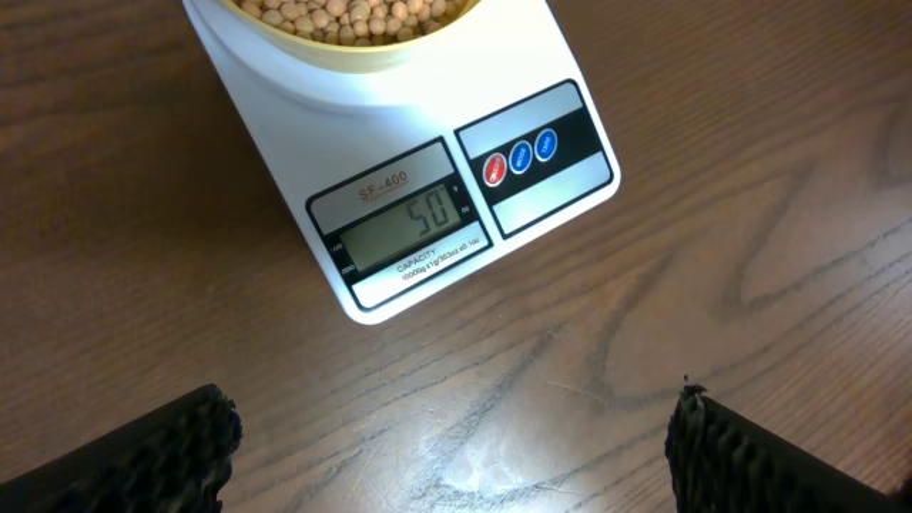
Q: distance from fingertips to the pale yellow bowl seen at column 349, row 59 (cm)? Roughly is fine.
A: Roughly 13 centimetres.
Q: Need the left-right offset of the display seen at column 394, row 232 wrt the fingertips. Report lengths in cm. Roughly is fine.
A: Left 3 centimetres.
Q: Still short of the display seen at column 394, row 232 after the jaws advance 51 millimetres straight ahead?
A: Yep.
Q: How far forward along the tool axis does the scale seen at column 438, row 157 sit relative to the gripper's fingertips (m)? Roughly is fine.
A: Roughly 0.14 metres.
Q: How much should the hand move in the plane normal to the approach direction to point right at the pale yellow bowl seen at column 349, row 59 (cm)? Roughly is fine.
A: Left 4 centimetres, up 6 centimetres.
